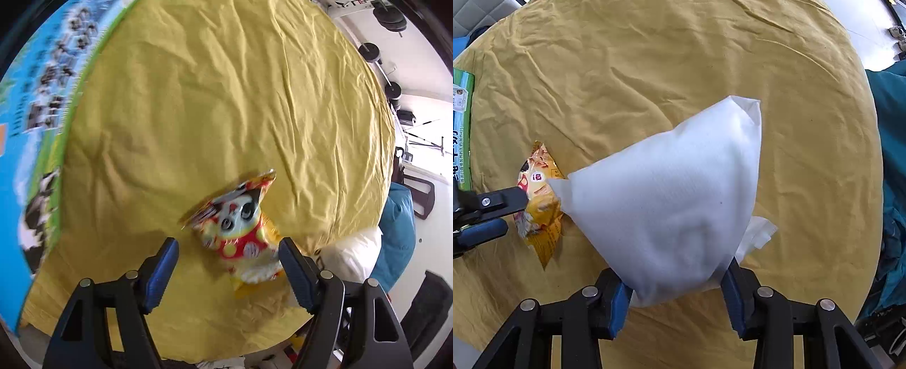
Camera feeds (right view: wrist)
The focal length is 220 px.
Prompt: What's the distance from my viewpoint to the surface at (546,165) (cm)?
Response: 16.1 cm.

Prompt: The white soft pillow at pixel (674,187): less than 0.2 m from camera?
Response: Yes.

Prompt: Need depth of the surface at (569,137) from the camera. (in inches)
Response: 6.5 in.

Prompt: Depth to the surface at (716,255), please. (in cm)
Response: 9.6 cm.

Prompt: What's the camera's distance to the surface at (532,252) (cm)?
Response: 17.7 cm.

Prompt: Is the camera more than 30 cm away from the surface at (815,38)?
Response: No.

